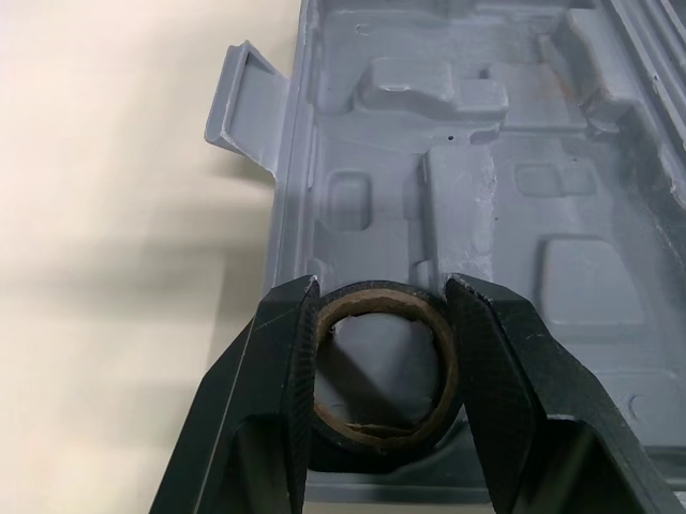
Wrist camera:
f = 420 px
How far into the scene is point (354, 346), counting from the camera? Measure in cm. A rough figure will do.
10 centimetres
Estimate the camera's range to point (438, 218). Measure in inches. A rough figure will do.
5 inches
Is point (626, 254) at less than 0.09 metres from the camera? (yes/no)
No
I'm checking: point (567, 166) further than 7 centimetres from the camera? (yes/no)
Yes
